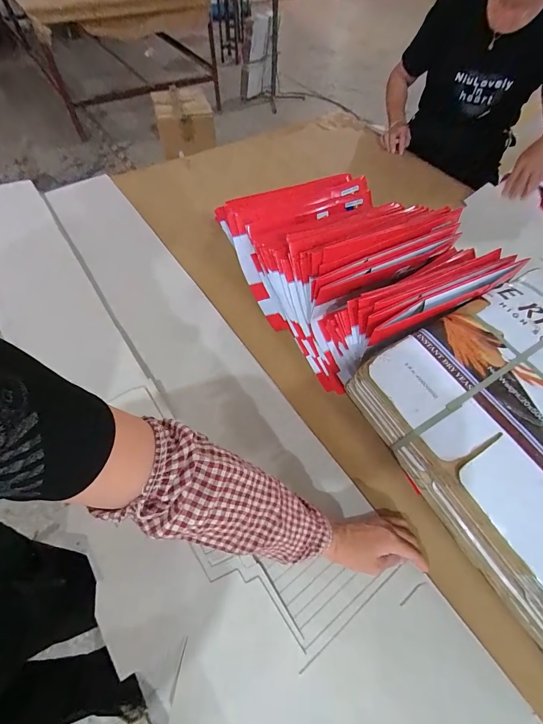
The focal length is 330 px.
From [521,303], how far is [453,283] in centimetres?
12.1

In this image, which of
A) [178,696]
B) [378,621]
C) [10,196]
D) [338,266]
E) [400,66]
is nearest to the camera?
[178,696]

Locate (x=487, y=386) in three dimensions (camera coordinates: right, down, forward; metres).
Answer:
(0.315, 0.036, 0.473)

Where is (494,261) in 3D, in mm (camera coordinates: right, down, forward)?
(410, -185, 596)

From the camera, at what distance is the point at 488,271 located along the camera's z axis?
570 mm

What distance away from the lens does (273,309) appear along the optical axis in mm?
720

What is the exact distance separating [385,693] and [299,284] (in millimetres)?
607

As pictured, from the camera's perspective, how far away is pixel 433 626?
42.3 centimetres

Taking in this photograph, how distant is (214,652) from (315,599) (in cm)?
13.9

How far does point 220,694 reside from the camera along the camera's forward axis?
38.6cm

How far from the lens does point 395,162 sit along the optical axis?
46.67 inches

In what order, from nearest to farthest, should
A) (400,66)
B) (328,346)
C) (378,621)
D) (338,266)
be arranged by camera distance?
(378,621), (338,266), (328,346), (400,66)

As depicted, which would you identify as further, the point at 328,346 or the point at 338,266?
the point at 328,346

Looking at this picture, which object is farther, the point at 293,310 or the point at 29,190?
the point at 29,190

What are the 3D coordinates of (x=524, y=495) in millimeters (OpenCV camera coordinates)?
(319, 168, 408)

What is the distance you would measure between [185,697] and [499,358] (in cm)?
61.2

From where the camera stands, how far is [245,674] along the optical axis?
39.6 centimetres

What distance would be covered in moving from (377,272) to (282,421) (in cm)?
31.9

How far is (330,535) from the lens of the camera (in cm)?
41.7

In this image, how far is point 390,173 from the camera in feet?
4.06

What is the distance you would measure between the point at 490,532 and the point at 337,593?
0.695 feet

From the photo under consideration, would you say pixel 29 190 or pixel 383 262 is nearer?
pixel 383 262

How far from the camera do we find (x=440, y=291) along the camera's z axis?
0.55m
